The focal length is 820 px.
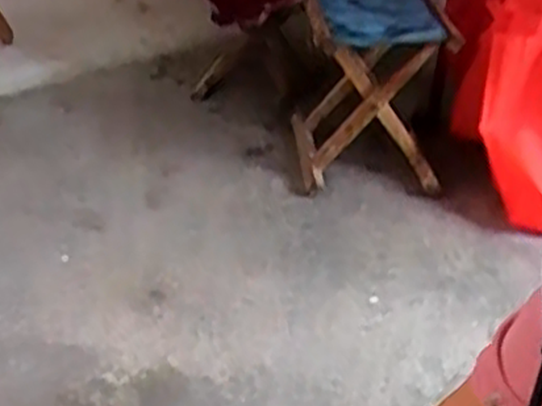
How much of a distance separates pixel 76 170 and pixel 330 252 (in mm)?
536

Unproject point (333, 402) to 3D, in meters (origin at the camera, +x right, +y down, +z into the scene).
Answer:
(0.081, 0.261, 1.069)

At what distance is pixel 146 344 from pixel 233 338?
12.3cm

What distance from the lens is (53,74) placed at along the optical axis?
201.7 centimetres

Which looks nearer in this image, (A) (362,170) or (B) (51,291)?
(B) (51,291)

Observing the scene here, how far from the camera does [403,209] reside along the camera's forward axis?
148.5cm

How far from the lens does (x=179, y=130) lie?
1.67 metres

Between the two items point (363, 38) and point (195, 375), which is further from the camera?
point (363, 38)

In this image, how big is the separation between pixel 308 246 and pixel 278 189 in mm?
172

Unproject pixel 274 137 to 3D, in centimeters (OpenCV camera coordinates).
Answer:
(0.7, -13.8, 173.2)

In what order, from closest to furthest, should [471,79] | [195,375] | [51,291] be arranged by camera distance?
1. [195,375]
2. [51,291]
3. [471,79]

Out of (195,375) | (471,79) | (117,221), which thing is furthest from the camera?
(471,79)

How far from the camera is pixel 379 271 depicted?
4.366 ft

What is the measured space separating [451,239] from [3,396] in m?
0.77

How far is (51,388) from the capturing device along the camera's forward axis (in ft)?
3.43

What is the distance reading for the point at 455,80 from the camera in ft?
5.46

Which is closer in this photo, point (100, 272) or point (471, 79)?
point (100, 272)

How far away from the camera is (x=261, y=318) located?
1.20 meters

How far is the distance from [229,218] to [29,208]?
355 millimetres

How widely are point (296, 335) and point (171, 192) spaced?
17.90 inches

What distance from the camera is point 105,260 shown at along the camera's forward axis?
1.29 meters

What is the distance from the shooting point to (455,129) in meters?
1.63

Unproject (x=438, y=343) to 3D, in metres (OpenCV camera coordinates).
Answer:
(0.240, 0.202, 1.186)
